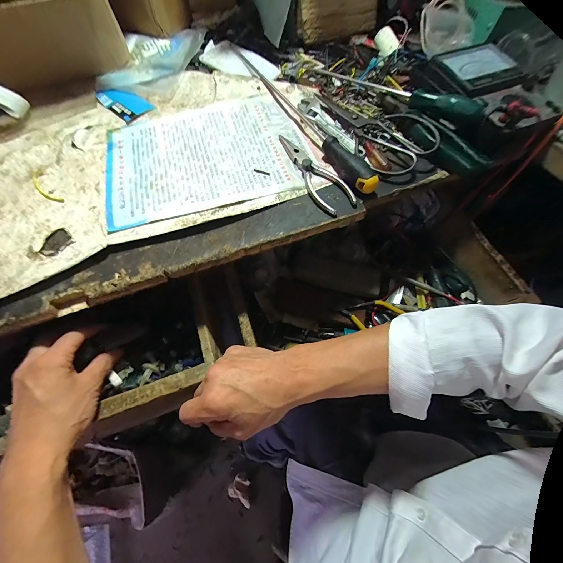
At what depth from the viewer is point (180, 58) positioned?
44.1cm

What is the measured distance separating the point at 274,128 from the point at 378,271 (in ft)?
0.96

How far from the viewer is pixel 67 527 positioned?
0.22m

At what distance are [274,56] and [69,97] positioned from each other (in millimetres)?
353

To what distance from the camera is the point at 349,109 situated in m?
0.41

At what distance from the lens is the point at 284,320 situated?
0.43 meters

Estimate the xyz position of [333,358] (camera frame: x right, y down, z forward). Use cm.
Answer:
(5.6, 8.3, 27.7)

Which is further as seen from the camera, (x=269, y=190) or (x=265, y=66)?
(x=265, y=66)

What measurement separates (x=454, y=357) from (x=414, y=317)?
2.07 inches

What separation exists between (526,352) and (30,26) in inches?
28.74

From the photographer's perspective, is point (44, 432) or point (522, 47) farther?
point (522, 47)

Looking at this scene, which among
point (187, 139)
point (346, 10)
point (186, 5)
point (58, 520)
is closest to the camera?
point (58, 520)

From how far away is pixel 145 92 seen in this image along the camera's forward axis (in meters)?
0.42

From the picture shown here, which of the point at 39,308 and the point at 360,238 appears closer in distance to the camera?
the point at 39,308

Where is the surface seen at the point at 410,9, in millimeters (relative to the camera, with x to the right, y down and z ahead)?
(207, -436, 412)

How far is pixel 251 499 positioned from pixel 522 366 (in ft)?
3.01

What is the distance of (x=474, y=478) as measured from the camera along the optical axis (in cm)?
29.5

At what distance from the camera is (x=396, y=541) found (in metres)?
0.31

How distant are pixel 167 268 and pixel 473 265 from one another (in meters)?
0.45

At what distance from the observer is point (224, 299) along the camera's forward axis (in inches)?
16.32

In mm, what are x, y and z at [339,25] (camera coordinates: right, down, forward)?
(103, -450, 452)

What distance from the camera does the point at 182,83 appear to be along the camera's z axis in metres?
0.43

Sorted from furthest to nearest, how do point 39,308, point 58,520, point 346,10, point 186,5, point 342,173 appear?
point 186,5 > point 346,10 > point 342,173 > point 39,308 > point 58,520
